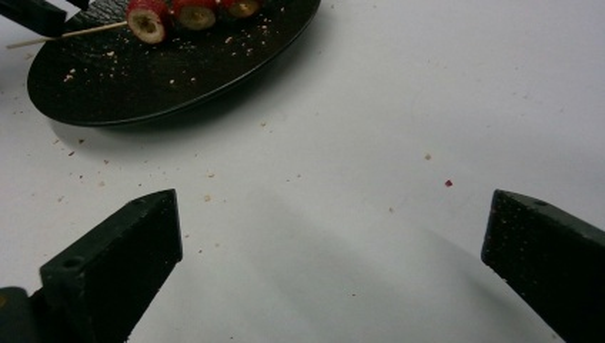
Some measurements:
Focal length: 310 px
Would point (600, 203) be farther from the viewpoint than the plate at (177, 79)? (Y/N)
N
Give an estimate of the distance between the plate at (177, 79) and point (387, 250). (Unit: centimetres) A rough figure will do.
about 16 cm
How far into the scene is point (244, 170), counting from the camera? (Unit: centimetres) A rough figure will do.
about 15 cm
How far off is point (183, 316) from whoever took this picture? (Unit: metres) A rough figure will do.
about 0.12 m
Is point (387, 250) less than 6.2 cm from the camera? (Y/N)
N
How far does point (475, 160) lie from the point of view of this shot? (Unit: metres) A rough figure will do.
about 0.13 m
